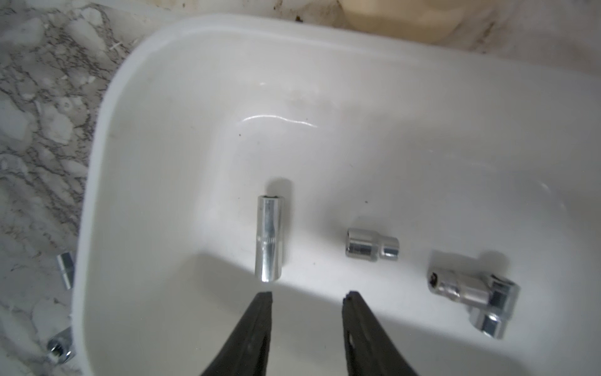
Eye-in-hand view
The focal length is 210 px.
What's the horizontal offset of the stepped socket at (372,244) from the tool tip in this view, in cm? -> For the stepped socket at (372,244): 4.0 centimeters to the right.
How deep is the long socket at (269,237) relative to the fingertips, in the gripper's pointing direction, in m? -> The long socket at (269,237): 0.046 meters.
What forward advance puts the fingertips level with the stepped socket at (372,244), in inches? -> Around 1.2 inches to go.
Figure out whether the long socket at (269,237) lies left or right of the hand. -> Left, that's it.
